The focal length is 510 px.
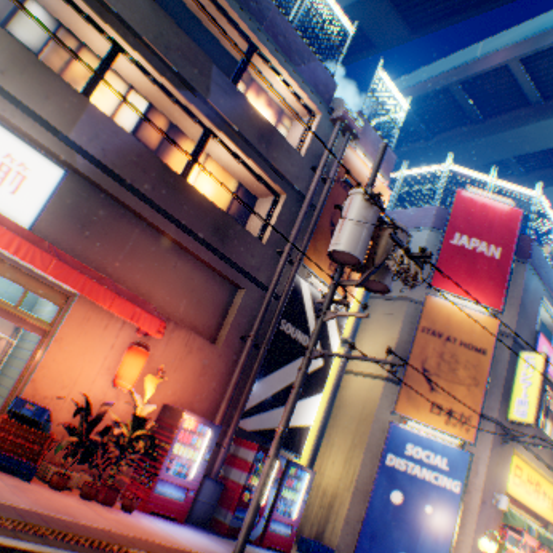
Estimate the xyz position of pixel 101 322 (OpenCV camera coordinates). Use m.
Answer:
(-3.59, 0.90, 10.50)

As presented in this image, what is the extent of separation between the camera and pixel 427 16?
27394 mm

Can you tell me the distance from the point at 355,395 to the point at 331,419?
46.8 inches

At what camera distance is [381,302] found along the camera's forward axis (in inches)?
751

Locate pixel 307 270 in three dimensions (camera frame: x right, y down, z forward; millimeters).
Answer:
(889, -201, 14755)

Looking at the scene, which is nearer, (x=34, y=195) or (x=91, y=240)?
(x=34, y=195)

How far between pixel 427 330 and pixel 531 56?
17410 millimetres

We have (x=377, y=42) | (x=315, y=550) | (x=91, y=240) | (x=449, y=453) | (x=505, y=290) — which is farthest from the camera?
(x=377, y=42)

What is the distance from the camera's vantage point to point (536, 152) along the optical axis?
3153 centimetres

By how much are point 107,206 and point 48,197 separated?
1253 mm

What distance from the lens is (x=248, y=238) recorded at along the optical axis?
1321 centimetres

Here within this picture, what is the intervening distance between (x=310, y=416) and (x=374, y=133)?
30.9ft

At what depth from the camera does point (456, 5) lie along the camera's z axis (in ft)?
85.9

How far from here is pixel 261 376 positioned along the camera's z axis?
13270mm

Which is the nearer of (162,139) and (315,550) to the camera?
(162,139)

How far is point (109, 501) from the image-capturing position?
943 centimetres

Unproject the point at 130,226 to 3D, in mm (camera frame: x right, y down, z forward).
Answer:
(-3235, -1140, 11226)

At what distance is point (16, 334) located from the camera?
36.4 ft

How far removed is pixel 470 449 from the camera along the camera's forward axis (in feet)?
54.7

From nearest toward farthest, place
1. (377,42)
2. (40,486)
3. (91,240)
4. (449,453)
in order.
(40,486) → (91,240) → (449,453) → (377,42)

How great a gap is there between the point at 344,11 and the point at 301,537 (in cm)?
2677

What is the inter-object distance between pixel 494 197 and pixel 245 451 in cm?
1388

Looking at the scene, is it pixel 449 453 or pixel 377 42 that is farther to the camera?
pixel 377 42
